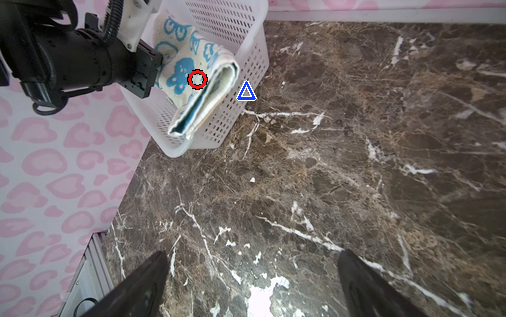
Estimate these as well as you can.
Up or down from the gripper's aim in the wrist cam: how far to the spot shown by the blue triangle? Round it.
Up: 5 cm.
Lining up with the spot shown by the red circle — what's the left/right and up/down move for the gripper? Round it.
Left: 7 cm and up: 7 cm.
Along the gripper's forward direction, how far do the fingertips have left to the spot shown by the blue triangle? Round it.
28 cm.
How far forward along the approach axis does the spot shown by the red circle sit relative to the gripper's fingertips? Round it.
20 cm.
